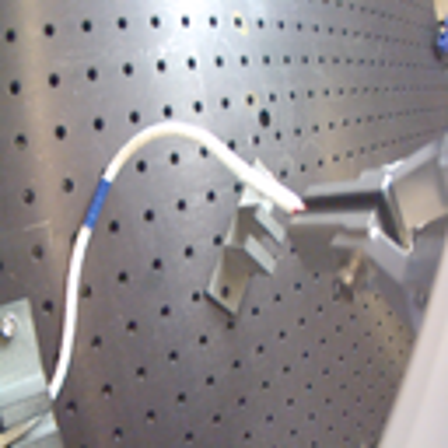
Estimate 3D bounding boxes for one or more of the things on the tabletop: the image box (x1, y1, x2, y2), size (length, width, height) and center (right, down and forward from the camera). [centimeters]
metal bracket: [206, 186, 284, 315], [7.2, 3.0, 2.9], [1.8, 1.4, 26.6] cm

